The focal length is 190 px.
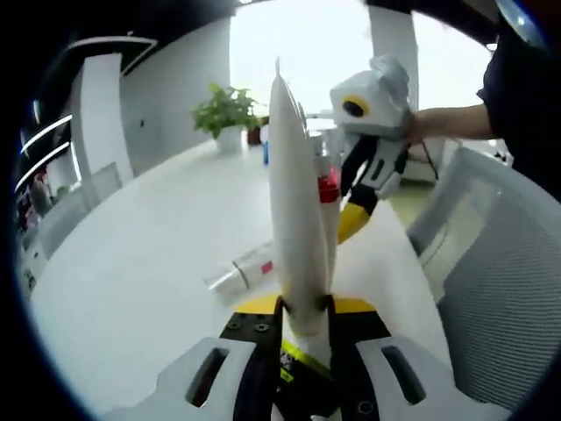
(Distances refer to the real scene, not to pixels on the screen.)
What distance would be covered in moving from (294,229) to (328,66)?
2279mm

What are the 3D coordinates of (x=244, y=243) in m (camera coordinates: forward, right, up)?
(0.265, -0.081, -0.040)

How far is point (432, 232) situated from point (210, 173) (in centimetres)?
63.1

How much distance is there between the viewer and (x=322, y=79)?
1.671 m

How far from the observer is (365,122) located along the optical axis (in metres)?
0.161

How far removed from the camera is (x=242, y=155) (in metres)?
0.739

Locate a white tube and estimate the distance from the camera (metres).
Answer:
(297, 202), 0.074 metres

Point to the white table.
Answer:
(131, 263)

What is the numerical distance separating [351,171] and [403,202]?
5.956ft

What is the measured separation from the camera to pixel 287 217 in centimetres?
7.7

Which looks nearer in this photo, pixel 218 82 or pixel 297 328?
pixel 297 328

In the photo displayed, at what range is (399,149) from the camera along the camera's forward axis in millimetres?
157

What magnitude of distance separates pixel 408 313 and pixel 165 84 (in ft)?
10.097

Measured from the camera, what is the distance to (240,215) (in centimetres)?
33.2

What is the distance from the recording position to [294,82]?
1717mm

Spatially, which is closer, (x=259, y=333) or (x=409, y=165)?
(x=259, y=333)

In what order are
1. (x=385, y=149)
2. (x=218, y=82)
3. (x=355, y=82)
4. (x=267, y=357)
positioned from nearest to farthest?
(x=267, y=357), (x=355, y=82), (x=385, y=149), (x=218, y=82)

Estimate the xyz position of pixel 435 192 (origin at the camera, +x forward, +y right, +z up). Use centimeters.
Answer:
(21.6, 19.8, 3.5)

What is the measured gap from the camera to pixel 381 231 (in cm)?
27.2
